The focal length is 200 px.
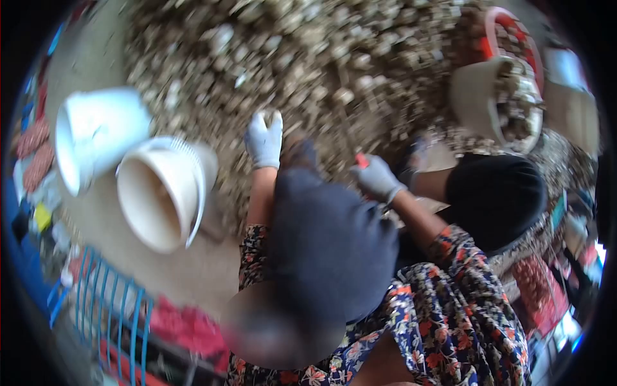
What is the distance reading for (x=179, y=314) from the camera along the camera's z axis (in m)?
1.158

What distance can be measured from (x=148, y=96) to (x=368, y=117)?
28.34 inches

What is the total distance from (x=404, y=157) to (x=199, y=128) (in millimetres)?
632

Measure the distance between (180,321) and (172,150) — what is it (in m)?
1.526

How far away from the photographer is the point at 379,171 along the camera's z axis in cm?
35.8

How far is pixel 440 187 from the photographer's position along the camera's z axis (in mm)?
389

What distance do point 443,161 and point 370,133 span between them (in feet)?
0.898

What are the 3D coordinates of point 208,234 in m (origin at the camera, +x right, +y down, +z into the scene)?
(-0.424, 0.147, 0.751)

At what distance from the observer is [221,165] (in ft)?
1.965

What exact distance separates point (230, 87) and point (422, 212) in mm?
541

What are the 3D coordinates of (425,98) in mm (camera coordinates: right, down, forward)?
(324, -283, 427)

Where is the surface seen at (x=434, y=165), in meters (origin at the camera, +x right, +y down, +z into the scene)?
(0.404, -0.110, 0.541)

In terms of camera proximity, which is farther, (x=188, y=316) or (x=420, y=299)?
(x=188, y=316)

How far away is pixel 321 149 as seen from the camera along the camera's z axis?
557 mm

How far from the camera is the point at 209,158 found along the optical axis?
56.4 centimetres

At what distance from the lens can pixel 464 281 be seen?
213mm

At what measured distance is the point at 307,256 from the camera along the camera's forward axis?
13.2 cm

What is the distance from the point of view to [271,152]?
37.1 cm

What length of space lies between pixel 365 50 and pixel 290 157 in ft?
1.205
